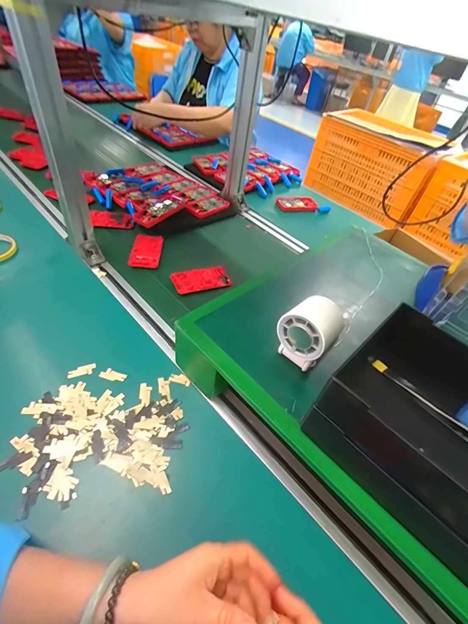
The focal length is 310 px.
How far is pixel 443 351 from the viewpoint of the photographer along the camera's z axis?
41.4cm

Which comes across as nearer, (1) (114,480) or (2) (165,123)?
(1) (114,480)

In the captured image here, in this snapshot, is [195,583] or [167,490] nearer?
[195,583]

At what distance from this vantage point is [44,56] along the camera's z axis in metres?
0.413

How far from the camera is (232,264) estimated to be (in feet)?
2.585

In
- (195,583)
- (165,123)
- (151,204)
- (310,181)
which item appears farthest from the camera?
(310,181)

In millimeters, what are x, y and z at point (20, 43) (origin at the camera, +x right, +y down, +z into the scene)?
(-275, -346, 397)

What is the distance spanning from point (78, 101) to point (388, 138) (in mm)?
1346

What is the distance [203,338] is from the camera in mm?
417

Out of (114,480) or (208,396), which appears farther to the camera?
(208,396)

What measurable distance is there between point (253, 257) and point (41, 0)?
1.891 feet

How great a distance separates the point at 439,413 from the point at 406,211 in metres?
1.537

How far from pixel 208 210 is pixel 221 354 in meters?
0.536

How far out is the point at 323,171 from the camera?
1727 millimetres

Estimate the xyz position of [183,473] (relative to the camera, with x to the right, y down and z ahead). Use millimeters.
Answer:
(-66, 213, 405)

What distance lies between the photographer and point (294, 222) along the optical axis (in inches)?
36.84

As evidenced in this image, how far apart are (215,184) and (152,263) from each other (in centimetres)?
47.3

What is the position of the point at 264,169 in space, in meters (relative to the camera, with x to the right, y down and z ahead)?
(0.104, -0.480, 1.038)

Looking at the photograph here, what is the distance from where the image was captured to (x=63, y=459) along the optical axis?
0.395 meters

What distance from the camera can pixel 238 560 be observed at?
28.8 centimetres

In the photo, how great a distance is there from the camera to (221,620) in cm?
24.8

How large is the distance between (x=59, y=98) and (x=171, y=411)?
1.611 feet

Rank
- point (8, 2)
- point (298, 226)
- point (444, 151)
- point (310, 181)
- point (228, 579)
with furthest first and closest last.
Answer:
point (310, 181) → point (444, 151) → point (298, 226) → point (8, 2) → point (228, 579)
